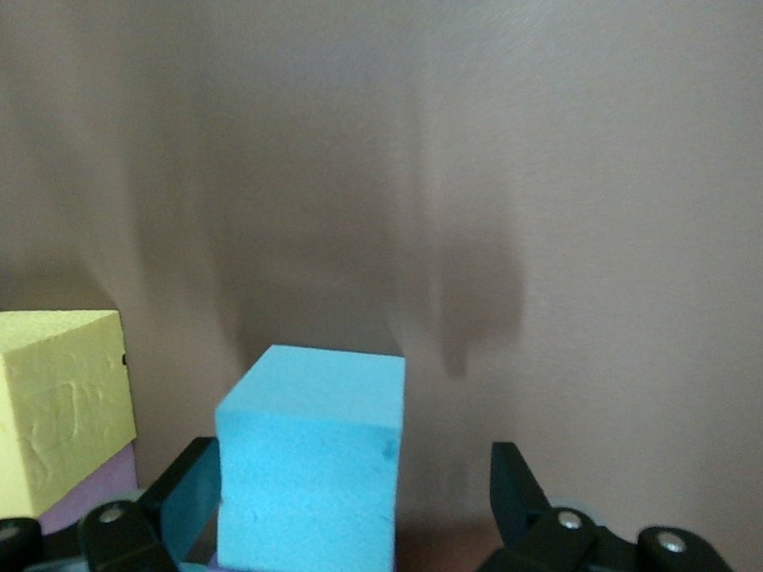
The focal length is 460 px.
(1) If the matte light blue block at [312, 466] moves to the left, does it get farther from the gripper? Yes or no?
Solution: Yes
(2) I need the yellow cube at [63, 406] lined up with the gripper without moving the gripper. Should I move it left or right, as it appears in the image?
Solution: Right
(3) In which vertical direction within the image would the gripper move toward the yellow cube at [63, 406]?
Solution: Up
